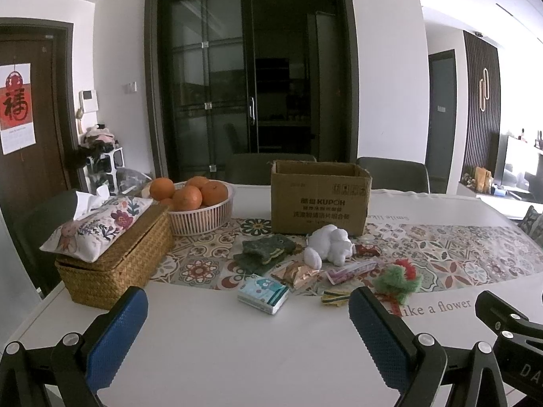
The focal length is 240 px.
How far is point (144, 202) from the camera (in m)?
0.49
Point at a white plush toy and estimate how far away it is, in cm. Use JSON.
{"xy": [328, 245], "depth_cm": 46.5}
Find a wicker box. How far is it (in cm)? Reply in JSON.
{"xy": [120, 263], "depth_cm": 35.4}
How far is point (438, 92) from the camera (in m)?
2.29
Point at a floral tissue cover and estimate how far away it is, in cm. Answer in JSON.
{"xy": [96, 227], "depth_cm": 35.6}
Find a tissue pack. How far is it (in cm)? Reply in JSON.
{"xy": [263, 294], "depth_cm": 37.3}
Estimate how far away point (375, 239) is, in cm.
54.5
